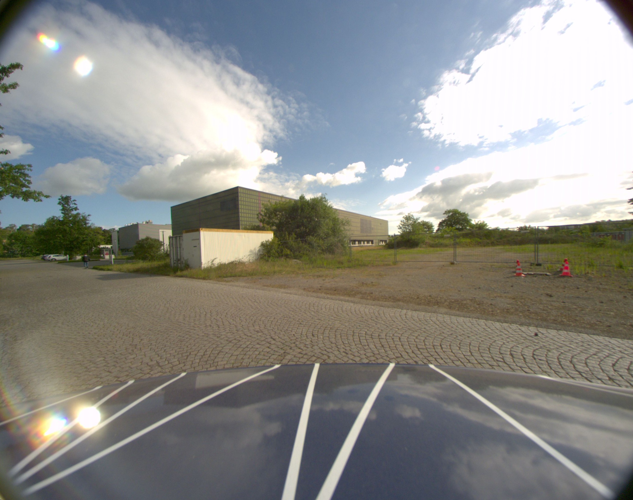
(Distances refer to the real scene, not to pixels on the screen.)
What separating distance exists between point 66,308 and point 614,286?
56.1 ft

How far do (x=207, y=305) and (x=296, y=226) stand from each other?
15.5 m

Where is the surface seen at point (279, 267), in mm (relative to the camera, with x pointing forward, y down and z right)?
(15128, 998, -2612)

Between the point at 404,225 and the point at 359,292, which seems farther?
the point at 404,225

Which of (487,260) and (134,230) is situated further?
(134,230)

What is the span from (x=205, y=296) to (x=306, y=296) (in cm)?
361

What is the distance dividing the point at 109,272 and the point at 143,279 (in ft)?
32.7

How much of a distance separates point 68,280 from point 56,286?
3044 mm

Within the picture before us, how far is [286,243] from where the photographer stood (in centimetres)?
1964

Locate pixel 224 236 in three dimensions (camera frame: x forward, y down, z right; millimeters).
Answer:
(15086, -1088, -6319)

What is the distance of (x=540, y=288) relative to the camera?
7.11 metres

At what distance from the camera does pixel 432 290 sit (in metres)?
7.38

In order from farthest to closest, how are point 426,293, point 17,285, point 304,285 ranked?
point 17,285 > point 304,285 > point 426,293

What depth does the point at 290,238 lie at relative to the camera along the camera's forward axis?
19.0 m

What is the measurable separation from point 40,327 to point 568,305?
1258cm

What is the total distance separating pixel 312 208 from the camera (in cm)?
2222

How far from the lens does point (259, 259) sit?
1735 cm

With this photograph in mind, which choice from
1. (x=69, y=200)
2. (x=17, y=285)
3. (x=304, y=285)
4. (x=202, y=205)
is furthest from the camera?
(x=69, y=200)

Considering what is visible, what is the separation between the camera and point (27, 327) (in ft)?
17.2

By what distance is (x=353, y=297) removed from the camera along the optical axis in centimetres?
703

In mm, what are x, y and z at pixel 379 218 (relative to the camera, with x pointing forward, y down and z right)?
(77966, -12011, 21610)

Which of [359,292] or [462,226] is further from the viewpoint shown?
[462,226]

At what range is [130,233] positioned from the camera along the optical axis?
61.6m
